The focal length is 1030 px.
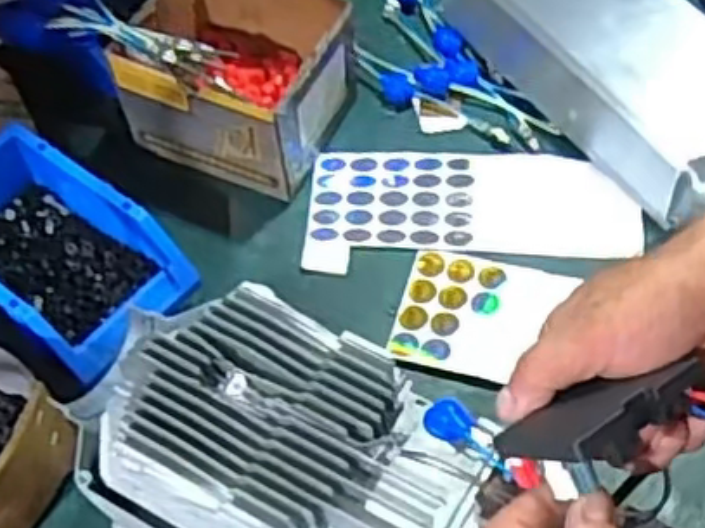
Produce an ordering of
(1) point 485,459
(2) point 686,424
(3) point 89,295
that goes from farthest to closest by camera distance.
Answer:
(3) point 89,295, (1) point 485,459, (2) point 686,424

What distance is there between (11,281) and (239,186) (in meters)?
0.191

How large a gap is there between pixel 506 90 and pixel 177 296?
0.342 m

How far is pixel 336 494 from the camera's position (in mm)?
502

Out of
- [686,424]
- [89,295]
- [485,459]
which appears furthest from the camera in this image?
[89,295]

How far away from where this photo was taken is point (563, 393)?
46.0 centimetres

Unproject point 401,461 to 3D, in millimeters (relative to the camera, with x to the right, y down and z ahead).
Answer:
(24, 98, 507)

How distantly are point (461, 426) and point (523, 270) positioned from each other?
29.2cm

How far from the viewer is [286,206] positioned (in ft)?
2.756

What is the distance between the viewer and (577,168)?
0.846m

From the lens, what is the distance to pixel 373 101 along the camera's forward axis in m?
0.899

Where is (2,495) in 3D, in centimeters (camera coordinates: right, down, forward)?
(-21.3, 14.3, 64.3)

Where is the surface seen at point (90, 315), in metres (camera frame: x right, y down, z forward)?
(-0.189, 0.038, 0.765)

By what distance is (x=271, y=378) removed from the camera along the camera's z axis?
0.542 metres

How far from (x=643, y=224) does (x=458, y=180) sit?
15.4cm

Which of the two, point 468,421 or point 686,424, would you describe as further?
point 468,421

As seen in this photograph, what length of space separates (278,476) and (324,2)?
44.8 cm

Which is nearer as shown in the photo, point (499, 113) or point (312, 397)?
point (312, 397)

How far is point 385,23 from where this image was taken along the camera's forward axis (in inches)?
37.07

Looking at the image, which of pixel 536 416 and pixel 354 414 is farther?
pixel 354 414

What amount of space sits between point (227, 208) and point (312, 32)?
159 millimetres

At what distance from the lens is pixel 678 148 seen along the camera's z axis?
0.774 metres

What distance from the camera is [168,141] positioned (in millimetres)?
851
